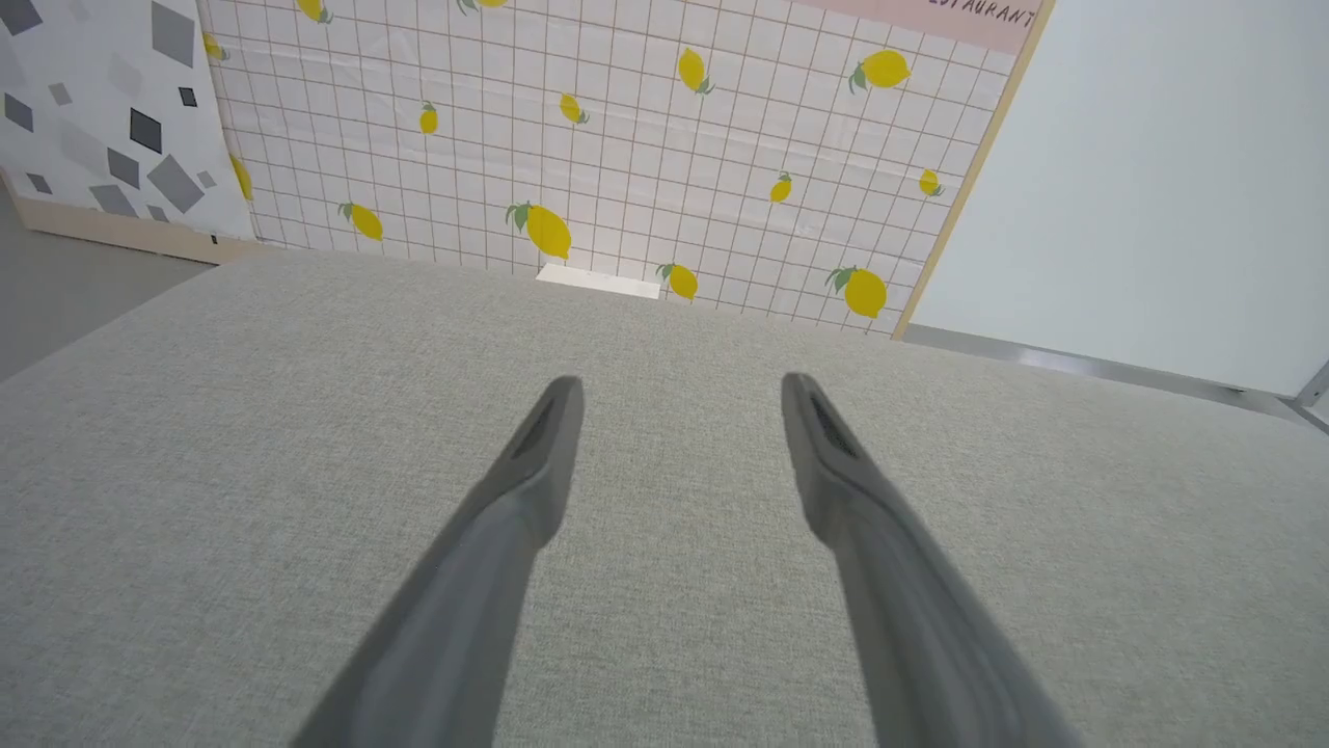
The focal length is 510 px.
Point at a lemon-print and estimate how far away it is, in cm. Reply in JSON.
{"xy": [533, 216], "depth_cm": 91.6}
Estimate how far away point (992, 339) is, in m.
1.159
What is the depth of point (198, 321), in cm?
31.7
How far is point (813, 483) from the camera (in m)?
0.093
